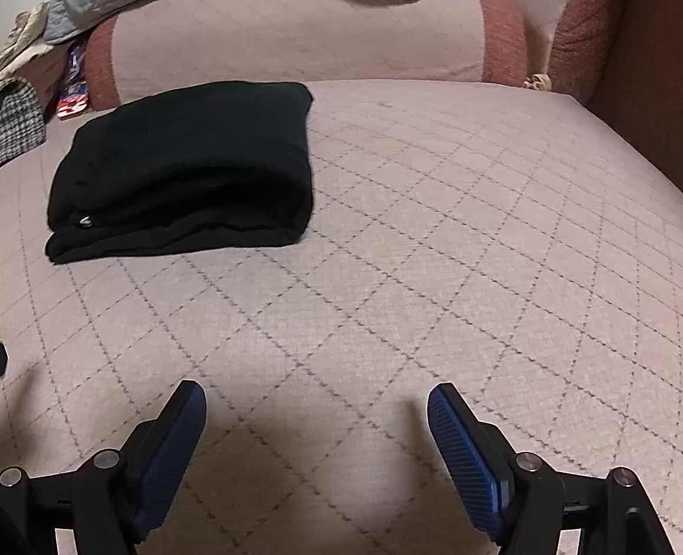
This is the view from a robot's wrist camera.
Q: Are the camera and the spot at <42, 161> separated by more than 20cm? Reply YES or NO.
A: YES.
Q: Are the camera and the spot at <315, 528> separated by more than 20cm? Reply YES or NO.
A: NO.
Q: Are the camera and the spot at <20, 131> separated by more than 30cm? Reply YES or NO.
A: YES.
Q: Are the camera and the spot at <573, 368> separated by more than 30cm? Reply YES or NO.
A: NO.
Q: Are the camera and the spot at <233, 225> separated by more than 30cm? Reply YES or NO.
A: NO.
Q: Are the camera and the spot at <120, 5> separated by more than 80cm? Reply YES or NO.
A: NO.
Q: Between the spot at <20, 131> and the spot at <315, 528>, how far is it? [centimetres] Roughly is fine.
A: 70cm.
